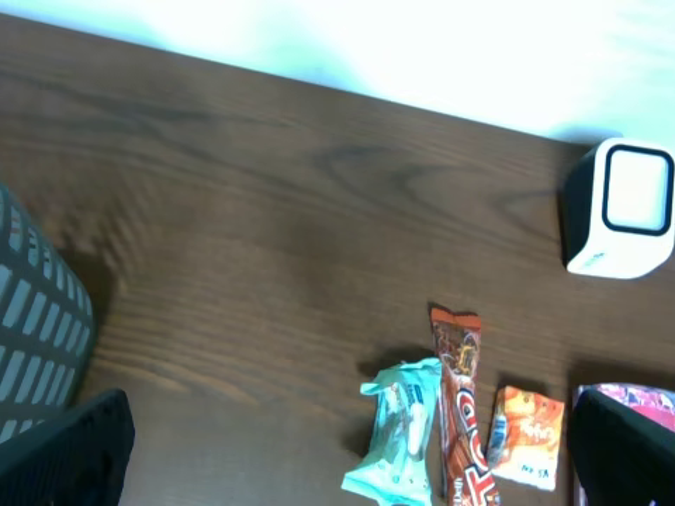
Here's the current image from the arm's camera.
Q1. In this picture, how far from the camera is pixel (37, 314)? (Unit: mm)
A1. 278 mm.

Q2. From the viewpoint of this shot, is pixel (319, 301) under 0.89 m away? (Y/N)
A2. Y.

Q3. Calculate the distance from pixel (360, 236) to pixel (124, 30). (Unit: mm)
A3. 350 mm.

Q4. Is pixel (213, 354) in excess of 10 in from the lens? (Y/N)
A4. Y.

